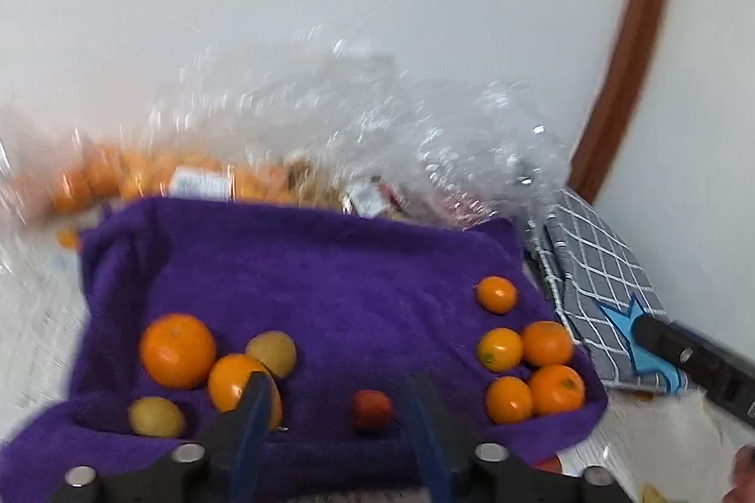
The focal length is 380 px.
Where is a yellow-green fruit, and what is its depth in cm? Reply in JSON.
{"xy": [272, 348], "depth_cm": 19.6}
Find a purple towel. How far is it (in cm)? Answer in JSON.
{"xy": [374, 301], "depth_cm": 28.2}
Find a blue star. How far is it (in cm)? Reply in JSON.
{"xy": [644, 362], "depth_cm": 28.7}
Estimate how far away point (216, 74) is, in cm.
31.1
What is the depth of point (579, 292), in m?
0.351
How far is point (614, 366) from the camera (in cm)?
26.8
